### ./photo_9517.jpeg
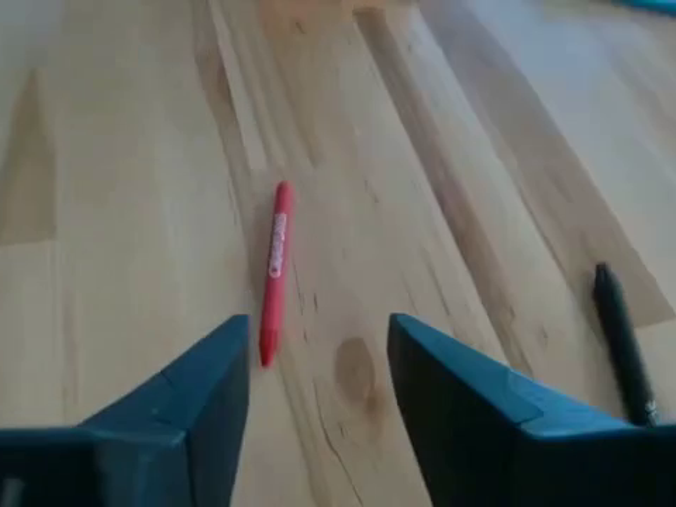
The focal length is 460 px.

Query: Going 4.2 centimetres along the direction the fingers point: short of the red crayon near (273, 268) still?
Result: Yep
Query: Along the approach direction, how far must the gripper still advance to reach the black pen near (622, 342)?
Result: 7.1 centimetres from the fingertips.
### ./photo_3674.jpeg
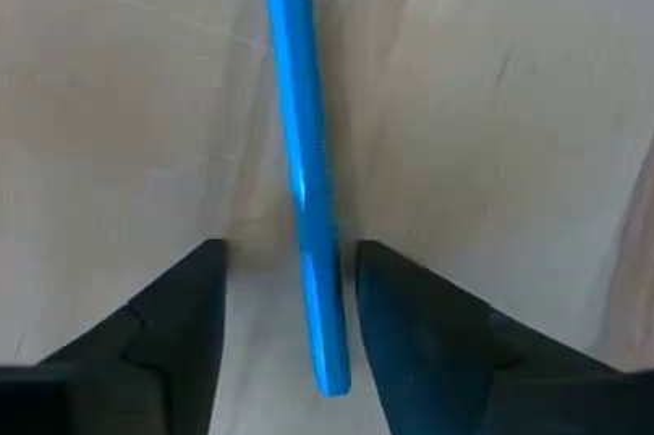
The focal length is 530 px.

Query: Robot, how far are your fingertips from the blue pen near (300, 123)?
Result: About 3.2 centimetres.
